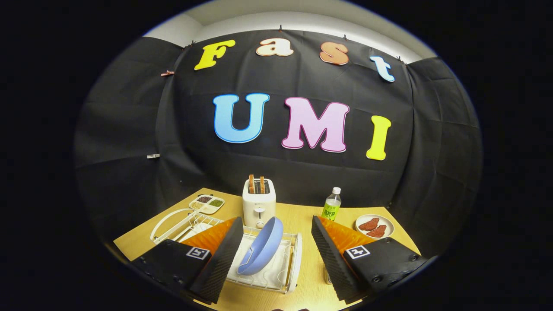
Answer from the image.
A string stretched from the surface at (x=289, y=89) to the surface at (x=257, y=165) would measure 0.502 m.
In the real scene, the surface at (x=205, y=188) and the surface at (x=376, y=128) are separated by 1.123 m, point to point.
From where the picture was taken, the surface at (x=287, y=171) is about 0.744 m away.
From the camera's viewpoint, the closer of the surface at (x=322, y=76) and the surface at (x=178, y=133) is the surface at (x=322, y=76).
